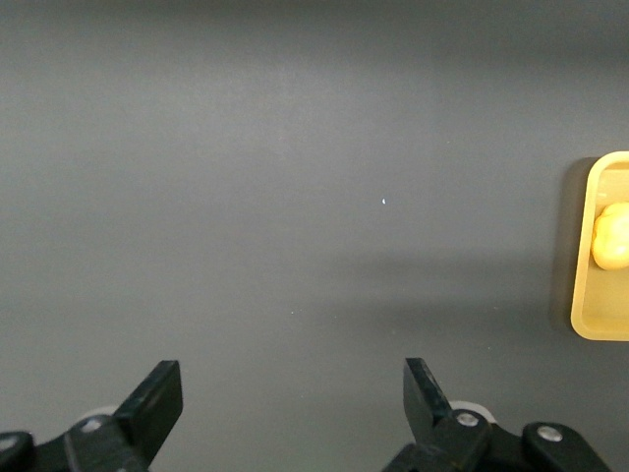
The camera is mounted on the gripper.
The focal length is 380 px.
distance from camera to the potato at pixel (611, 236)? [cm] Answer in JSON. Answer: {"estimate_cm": 51}
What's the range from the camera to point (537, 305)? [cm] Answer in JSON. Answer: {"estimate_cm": 56}
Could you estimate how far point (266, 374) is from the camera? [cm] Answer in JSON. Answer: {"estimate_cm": 61}
